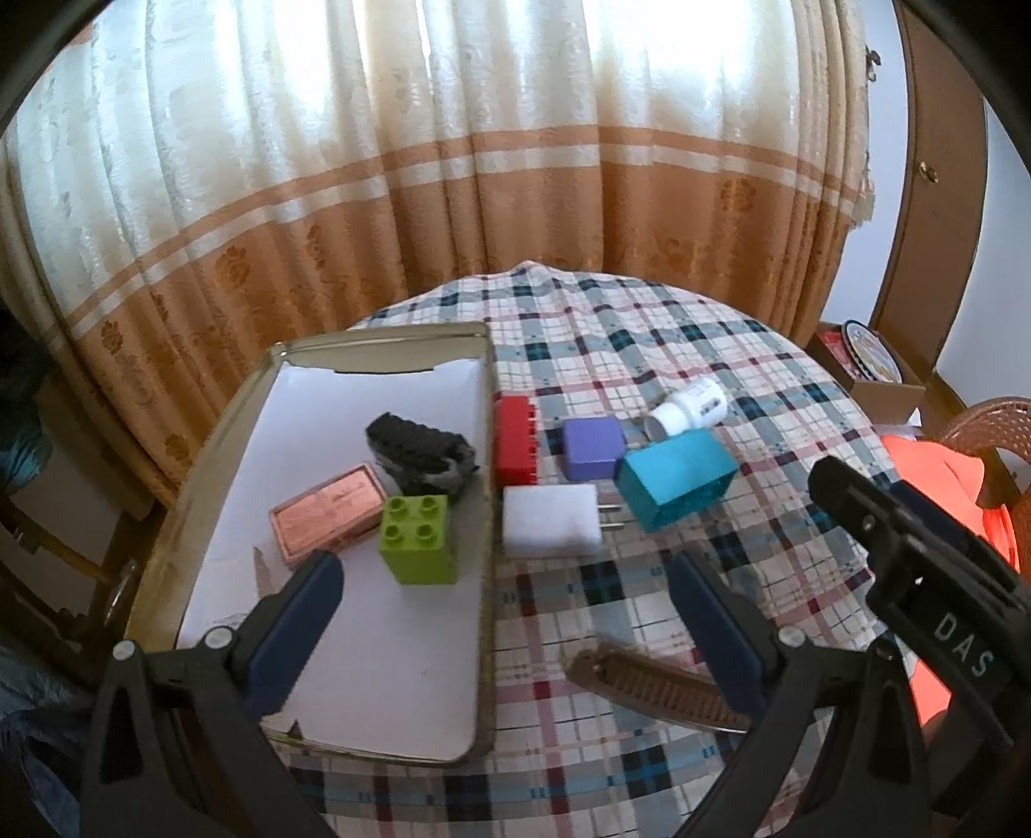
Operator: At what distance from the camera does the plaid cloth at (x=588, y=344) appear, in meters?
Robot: 0.345 meters
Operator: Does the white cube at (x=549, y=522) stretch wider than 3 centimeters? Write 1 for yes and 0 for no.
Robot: 1
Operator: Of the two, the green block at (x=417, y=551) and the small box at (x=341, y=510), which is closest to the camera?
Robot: the green block
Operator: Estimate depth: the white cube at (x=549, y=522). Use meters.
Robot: 0.206 meters
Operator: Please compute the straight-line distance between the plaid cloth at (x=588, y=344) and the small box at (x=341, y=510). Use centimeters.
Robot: 25.1 centimeters
